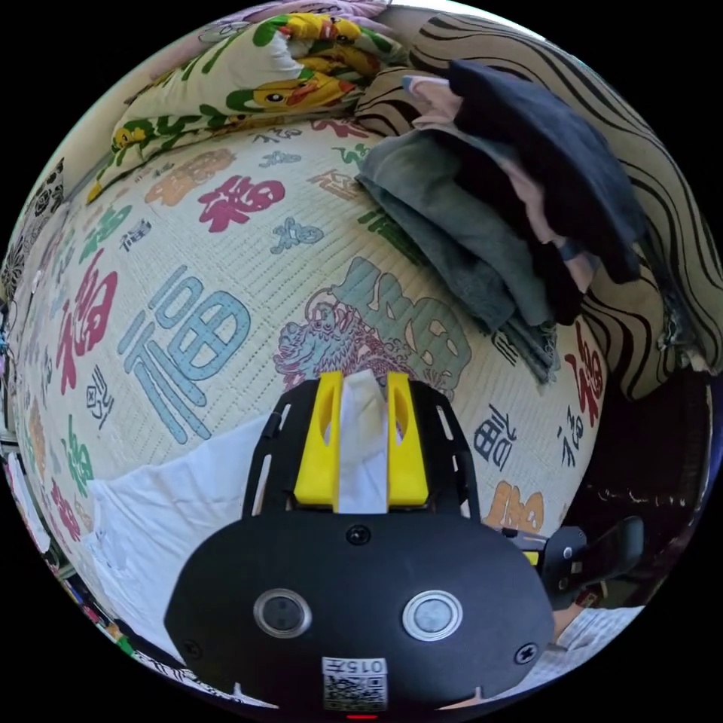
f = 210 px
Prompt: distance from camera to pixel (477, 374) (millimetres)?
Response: The camera is 256 millimetres from pixel (477, 374).

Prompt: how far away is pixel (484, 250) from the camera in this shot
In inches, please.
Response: Maybe 8.3 inches.

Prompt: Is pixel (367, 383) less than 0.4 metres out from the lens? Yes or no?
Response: yes

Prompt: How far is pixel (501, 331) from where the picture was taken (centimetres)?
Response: That's 28.1 centimetres.

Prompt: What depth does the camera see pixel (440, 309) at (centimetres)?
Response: About 26.2 centimetres.

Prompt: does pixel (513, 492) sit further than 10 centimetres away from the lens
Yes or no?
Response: yes

